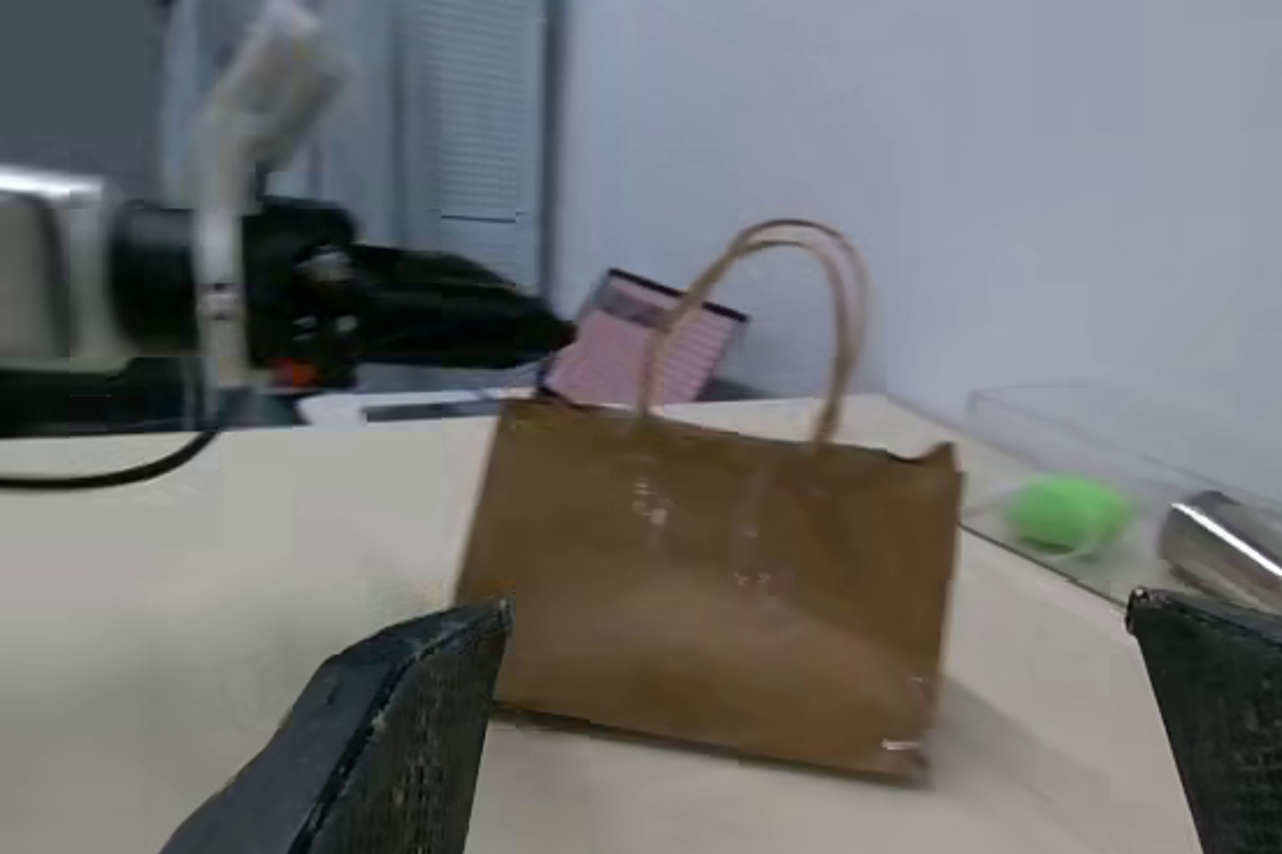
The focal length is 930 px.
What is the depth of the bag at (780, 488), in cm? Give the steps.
True size: about 18.8 cm
Endpoints: (495, 440), (955, 518)
Size in pixels = sqrt((955 - 495)^2 + (518 - 440)^2) = 467 px
Distance = focal length * true size / size in pixels = 930 * 18.8 / 467 = 37.4 cm
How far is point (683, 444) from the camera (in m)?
0.374
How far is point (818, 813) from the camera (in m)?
0.344
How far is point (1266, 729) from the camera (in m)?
0.077
